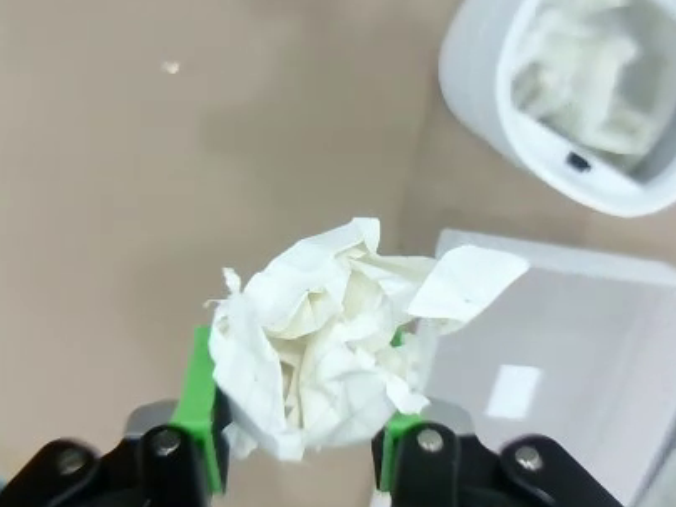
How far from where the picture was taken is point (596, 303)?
0.450 meters

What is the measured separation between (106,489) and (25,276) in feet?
1.265

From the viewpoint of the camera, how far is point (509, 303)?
1.469ft

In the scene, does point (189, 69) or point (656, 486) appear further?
point (656, 486)

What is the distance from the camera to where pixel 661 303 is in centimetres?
43.0

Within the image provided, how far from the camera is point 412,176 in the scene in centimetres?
41.2

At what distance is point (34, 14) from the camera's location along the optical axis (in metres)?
0.360

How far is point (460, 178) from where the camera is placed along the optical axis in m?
0.414

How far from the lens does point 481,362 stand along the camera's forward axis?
0.465 m

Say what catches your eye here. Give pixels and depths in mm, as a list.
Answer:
- white bin (489, 59): 276 mm
- bench (72, 59): 373 mm
- flat slip (512, 390): 476 mm

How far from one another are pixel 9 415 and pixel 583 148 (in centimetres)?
49.7

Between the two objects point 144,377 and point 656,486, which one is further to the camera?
point 656,486

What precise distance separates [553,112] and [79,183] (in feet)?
1.032

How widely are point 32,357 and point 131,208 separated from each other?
6.38 inches

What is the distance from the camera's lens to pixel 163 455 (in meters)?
0.099

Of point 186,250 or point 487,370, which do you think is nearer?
point 186,250

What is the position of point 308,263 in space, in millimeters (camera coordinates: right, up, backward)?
(-6, -2, -129)

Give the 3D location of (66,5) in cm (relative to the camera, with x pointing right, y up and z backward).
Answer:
(-18.4, 16.4, -36.0)
